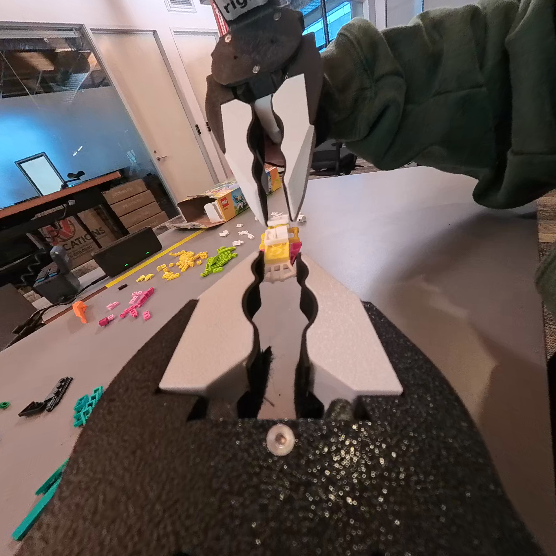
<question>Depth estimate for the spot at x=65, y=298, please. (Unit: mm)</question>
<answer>450 millimetres</answer>
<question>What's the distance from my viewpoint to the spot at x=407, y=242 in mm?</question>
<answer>298 millimetres</answer>
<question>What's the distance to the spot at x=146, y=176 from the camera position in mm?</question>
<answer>3644 millimetres</answer>
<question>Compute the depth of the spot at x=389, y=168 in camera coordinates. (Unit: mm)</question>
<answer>276 millimetres</answer>
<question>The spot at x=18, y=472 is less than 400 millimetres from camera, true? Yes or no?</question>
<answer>Yes</answer>
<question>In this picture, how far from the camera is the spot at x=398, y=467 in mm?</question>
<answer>46 millimetres</answer>
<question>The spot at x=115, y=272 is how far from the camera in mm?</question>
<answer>494 millimetres</answer>
